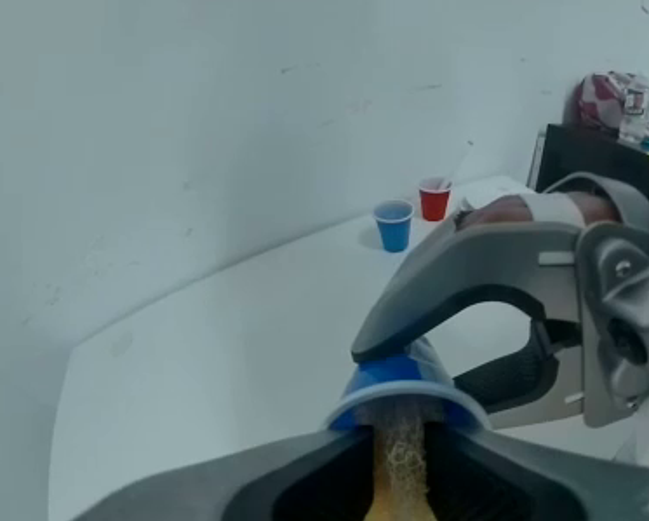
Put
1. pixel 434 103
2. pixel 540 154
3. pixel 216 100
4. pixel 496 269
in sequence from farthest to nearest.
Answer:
1. pixel 540 154
2. pixel 434 103
3. pixel 216 100
4. pixel 496 269

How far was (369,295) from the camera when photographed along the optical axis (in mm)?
417

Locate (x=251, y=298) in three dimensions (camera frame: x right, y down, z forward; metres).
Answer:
(-0.134, 0.067, 0.487)

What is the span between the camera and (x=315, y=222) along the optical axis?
58.8 cm

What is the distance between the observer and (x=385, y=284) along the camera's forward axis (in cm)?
42.6

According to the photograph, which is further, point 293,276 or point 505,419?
point 293,276

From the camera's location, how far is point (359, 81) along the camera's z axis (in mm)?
449

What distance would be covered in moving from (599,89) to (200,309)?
1145mm

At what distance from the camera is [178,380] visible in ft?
1.29

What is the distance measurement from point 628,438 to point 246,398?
1.719ft

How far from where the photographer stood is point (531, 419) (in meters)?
0.08

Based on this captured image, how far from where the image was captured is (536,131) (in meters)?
0.59

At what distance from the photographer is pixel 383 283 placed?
1.407 ft

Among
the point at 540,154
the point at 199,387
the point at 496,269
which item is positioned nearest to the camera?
the point at 496,269

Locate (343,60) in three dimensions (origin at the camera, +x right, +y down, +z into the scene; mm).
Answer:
(15, -354, 422)

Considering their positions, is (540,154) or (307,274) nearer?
(307,274)

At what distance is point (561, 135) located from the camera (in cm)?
53.3

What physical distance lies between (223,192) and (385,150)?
0.33m

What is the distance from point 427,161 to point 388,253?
0.877 feet

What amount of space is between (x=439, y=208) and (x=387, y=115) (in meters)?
0.22

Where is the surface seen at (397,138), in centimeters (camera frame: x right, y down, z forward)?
(14.3, -26.3, 52.9)

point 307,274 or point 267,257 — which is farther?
point 267,257

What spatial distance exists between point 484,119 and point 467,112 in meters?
0.06
